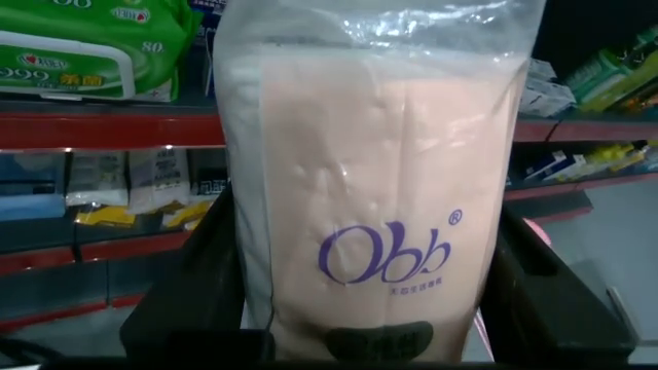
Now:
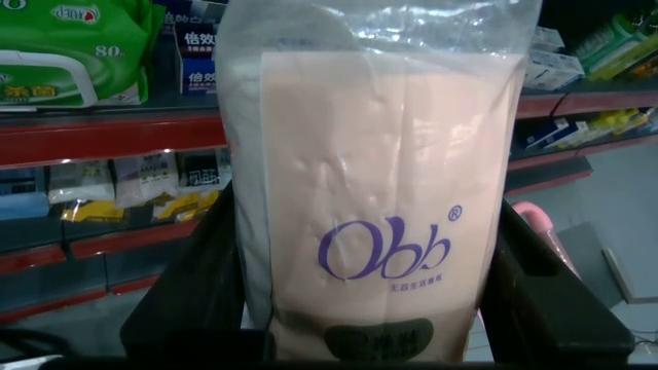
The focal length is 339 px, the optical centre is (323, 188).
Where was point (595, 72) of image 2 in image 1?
[587, 103]
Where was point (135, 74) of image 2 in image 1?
[171, 71]
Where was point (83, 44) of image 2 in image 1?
[133, 39]
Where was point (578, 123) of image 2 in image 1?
[575, 156]
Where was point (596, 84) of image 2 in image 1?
[589, 115]
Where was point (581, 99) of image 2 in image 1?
[575, 126]
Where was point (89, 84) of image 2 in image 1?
[131, 77]
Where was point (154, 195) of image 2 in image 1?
[165, 203]
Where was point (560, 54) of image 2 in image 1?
[553, 83]
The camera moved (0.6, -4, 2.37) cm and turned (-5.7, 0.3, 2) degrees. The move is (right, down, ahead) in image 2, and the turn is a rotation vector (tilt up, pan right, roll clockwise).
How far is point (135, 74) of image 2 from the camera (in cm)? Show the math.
Match in image 1: (171, 71)
Lens distortion: small
With the camera's turn undone = (171, 71) rotated by (5.7, -0.3, -2) degrees = (158, 37)
Parallax in y = 37 - 74 = -37 px
Pixels from centre = 37 - 188 = -151 px
Depth = (focal length * move down - pixels from centre * move ahead) / parallax = (339 * (-4) - (-151) * 2.37) / (-37) = (-1356 - (-357.87)) / (-37) = -998.13 / (-37) = 27.0 cm
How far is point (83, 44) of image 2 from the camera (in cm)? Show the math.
Match in image 1: (133, 39)
Lens distortion: small
With the camera's turn undone = (133, 39) rotated by (5.7, -0.3, -2) degrees = (115, 4)
Parallax in y = 4 - 44 = -40 px
Pixels from centre = 4 - 188 = -184 px
Depth = (focal length * move down - pixels from centre * move ahead) / parallax = (339 * (-4) - (-184) * 2.37) / (-40) = (-1356 - (-436.08)) / (-40) = -919.92 / (-40) = 23.0 cm
